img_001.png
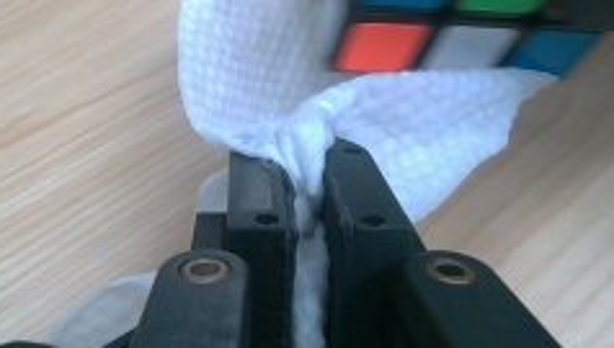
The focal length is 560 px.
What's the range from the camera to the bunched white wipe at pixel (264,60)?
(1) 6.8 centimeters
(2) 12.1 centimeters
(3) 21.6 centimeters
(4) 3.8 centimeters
(2)
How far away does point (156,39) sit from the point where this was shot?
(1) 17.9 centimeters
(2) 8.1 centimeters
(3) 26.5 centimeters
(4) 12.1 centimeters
(1)
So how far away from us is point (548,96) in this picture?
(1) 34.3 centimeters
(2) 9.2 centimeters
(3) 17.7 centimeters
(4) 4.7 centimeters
(3)
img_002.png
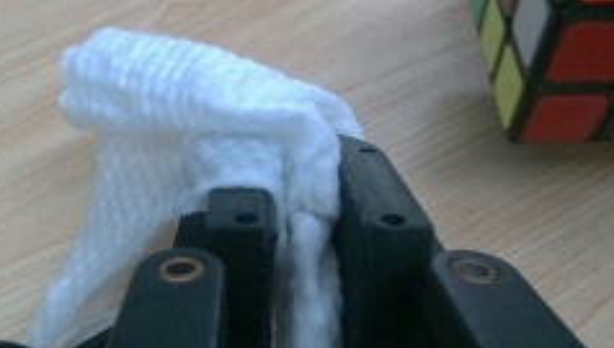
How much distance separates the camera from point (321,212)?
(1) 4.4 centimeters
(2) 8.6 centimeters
(2)
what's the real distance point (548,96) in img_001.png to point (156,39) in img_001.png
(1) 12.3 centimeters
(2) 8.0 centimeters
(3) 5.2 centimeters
(1)
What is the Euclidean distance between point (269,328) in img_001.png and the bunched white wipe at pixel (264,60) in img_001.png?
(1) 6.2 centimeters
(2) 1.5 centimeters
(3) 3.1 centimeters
(1)
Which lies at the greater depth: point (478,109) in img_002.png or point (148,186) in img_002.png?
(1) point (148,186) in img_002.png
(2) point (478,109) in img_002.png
(2)
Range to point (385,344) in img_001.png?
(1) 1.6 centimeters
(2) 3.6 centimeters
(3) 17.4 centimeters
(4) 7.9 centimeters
(4)
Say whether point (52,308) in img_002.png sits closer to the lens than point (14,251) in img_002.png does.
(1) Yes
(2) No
(1)
